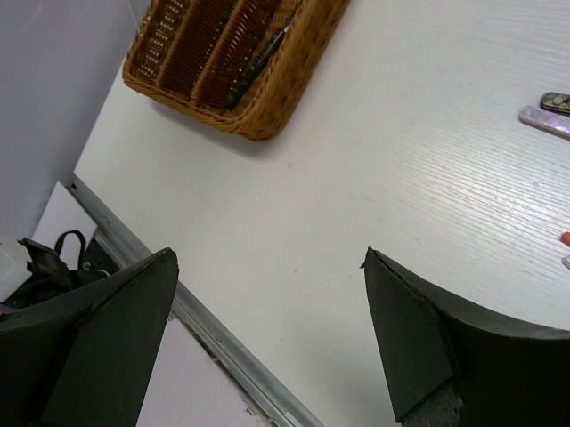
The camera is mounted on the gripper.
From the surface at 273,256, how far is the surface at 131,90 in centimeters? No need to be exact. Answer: Approximately 43 cm
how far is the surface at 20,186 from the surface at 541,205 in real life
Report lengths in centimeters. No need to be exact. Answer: Approximately 80 cm
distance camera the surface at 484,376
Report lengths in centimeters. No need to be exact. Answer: Approximately 6 cm
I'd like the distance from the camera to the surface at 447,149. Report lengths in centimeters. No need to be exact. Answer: Approximately 31 cm
